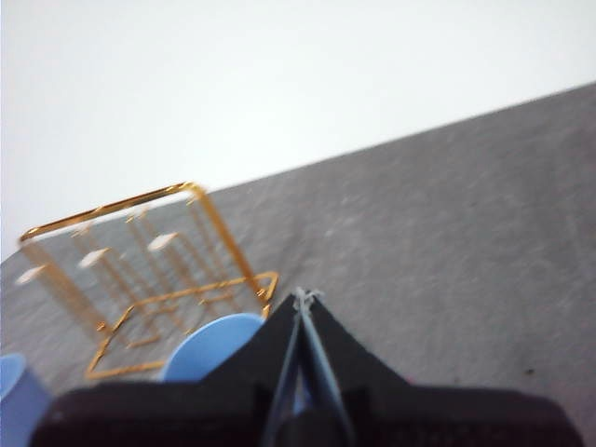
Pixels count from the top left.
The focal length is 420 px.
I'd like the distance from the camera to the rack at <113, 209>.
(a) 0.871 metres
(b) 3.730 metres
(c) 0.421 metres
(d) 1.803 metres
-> (c)
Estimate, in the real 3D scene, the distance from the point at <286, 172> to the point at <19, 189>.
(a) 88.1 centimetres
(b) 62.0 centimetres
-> (b)
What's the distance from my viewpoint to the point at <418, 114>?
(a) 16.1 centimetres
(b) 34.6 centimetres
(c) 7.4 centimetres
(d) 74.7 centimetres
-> (d)
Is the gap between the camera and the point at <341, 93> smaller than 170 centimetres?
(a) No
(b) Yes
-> (b)
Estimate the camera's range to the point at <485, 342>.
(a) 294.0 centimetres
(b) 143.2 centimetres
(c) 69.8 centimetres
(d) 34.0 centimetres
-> (d)
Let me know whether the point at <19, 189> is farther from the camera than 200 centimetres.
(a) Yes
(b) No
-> (b)
